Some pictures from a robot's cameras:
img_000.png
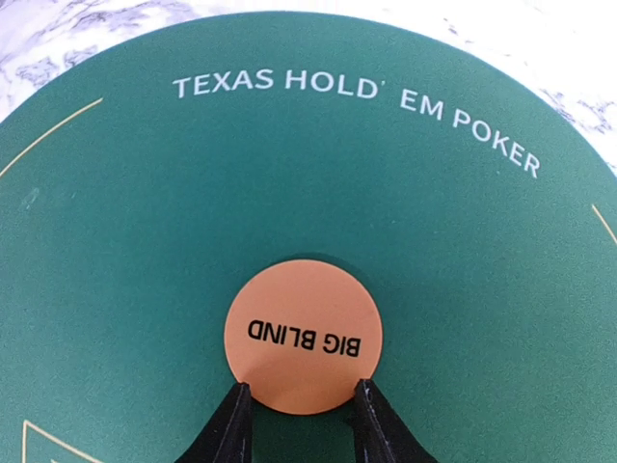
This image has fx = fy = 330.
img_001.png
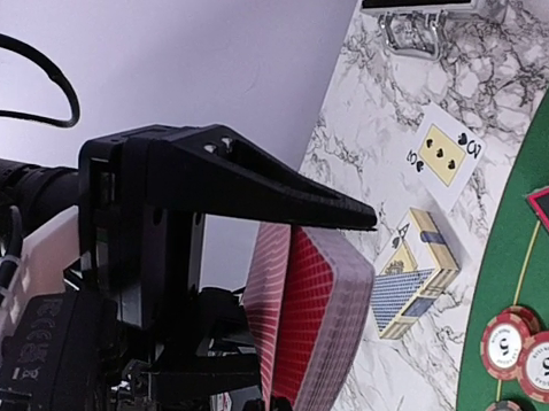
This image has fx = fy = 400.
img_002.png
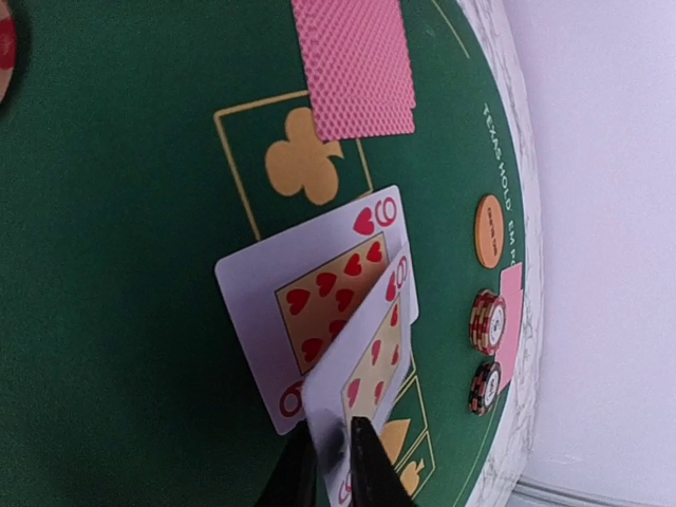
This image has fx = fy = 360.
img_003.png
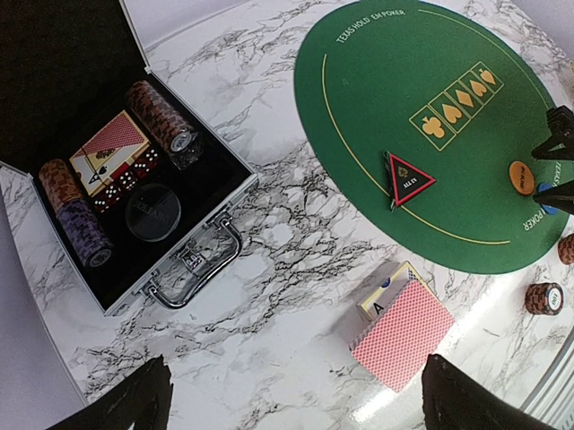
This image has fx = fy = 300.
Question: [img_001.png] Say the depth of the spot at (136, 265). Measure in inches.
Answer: ~5.0 inches

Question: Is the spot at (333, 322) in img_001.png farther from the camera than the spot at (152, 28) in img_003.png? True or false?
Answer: false

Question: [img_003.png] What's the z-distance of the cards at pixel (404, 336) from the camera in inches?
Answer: ~9.7 inches

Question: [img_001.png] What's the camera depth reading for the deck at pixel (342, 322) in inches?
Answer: ~4.1 inches

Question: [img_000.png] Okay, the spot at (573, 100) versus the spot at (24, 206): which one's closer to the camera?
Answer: the spot at (24, 206)

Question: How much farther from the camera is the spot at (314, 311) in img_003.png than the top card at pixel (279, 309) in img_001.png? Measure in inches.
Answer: 6.0 inches

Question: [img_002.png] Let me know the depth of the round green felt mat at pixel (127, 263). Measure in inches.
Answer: ~3.0 inches

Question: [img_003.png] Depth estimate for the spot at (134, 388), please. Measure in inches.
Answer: ~2.8 inches

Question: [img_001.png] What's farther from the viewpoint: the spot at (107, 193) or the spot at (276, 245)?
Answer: the spot at (276, 245)

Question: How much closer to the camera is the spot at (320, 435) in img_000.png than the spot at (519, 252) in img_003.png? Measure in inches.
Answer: 8.5 inches

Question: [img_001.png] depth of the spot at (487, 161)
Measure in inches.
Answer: ~10.0 inches

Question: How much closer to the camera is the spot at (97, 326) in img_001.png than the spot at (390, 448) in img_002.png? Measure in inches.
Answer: 2.9 inches

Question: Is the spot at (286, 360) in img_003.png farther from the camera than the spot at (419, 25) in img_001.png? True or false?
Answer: false

